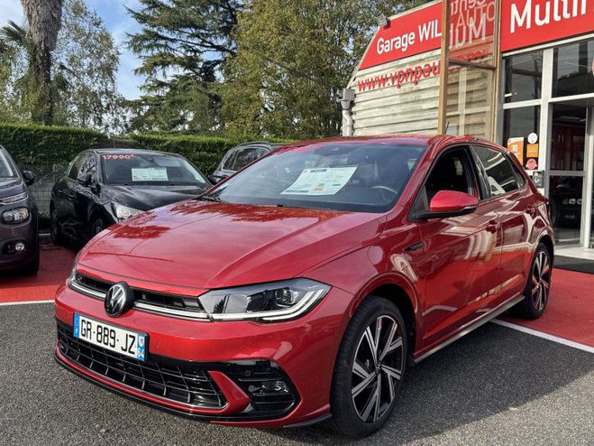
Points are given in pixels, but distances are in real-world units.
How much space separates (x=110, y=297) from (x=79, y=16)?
24894mm

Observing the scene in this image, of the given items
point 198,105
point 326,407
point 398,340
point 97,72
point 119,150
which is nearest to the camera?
point 326,407

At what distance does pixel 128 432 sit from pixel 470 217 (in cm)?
241

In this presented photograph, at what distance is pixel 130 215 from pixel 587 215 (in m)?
7.18

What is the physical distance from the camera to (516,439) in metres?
2.64

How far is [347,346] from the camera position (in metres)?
2.38

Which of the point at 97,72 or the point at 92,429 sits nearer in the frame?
the point at 92,429

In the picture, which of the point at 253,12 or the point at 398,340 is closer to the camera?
the point at 398,340

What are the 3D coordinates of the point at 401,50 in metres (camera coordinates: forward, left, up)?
(10.80, -2.12, 3.50)

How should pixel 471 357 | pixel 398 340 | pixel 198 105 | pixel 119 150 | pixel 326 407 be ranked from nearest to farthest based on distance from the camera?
pixel 326 407, pixel 398 340, pixel 471 357, pixel 119 150, pixel 198 105

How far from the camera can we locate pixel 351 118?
12.7m

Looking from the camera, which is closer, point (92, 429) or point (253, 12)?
point (92, 429)

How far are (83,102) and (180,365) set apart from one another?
24710 mm

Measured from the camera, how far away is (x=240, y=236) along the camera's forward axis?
2637mm

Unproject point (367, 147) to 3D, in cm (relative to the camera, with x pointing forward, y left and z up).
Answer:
(366, -48, 52)

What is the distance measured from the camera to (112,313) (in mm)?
2408

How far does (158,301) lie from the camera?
236cm

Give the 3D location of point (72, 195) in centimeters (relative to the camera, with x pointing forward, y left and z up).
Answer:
(767, 323, 40)

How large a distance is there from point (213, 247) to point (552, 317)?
3724mm

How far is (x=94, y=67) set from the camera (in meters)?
24.4

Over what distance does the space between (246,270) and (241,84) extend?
24485mm

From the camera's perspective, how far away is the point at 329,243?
8.20ft

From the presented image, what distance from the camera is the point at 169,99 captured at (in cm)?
3095
